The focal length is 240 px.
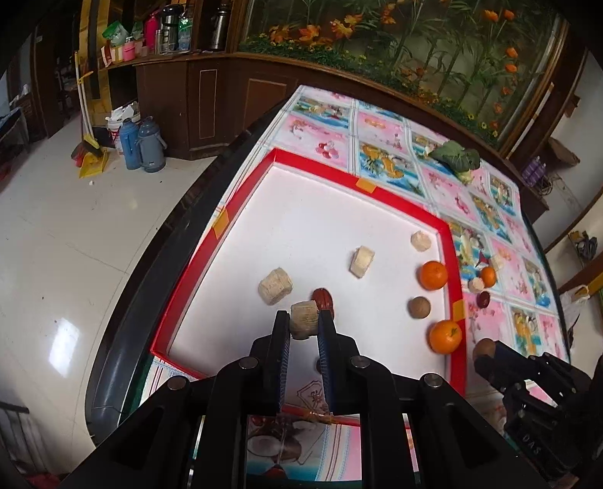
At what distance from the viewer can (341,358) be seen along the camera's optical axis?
2.95 inches

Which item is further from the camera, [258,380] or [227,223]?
[227,223]

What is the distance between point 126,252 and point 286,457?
1197 mm

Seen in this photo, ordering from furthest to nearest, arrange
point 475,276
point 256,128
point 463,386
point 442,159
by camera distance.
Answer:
1. point 442,159
2. point 256,128
3. point 475,276
4. point 463,386

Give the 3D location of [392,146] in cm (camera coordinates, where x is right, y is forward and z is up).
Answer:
(19.8, 45.6, 21.6)

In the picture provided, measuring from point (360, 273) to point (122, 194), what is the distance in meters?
1.521

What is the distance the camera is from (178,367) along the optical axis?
0.403 ft

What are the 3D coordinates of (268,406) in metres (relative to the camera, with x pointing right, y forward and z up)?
(-0.010, 0.056, -0.046)

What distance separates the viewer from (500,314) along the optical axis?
25.0 cm

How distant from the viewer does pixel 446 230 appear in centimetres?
28.6

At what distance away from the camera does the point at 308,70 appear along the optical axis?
1007mm

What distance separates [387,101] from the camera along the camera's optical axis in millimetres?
1058

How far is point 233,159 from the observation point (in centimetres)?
29.6

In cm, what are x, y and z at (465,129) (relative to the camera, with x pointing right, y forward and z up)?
(98.6, 105.1, 71.1)

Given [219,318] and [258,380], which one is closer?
[258,380]

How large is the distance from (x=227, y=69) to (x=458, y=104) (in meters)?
1.367

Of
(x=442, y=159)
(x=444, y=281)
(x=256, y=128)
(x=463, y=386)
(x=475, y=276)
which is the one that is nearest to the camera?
(x=463, y=386)

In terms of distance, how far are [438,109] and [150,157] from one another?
176.0 cm

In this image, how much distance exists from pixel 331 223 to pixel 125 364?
0.803 feet

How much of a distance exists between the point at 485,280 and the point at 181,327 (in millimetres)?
373

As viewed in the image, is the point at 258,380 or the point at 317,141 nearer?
the point at 258,380

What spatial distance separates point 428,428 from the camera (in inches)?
1.62

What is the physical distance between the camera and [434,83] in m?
0.964
